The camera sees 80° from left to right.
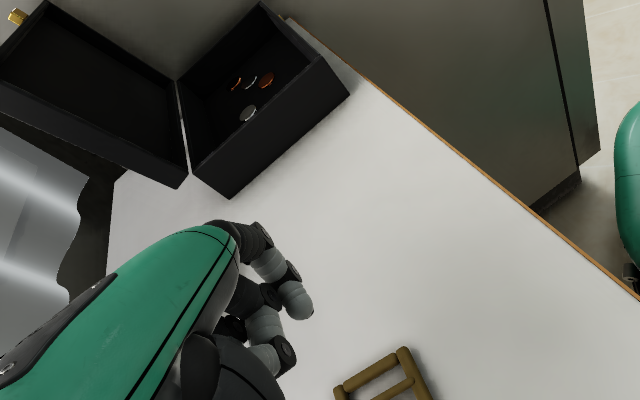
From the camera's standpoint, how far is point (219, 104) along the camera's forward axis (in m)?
0.52

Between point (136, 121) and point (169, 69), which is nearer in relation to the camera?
point (136, 121)

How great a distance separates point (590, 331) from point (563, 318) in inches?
0.43

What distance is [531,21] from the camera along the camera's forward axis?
2.333 feet

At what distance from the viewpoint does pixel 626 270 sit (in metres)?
0.81

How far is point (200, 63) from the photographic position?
0.52 metres

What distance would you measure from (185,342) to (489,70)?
2.620ft

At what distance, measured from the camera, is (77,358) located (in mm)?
73

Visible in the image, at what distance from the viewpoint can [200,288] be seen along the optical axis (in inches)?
4.07

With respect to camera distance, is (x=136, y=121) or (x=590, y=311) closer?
(x=590, y=311)

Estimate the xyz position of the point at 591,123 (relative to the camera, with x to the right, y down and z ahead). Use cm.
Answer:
(67.5, -19.0, 95.4)

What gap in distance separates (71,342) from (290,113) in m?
0.30

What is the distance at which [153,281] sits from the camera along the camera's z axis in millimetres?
97

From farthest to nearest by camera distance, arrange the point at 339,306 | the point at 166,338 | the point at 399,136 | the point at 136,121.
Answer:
1. the point at 136,121
2. the point at 399,136
3. the point at 339,306
4. the point at 166,338

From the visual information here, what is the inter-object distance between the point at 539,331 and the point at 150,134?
0.38m

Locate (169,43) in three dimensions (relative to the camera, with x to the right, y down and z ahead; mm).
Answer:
(-206, -214, 524)

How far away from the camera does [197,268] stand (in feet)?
0.35

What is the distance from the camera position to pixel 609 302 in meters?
0.17

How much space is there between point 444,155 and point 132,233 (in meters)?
0.39

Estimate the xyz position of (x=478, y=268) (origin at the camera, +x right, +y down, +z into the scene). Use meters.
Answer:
(0.087, 0.038, 0.211)

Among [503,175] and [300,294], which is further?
[503,175]

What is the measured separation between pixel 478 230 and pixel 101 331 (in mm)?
198

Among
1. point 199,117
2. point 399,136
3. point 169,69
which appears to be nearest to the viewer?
point 399,136
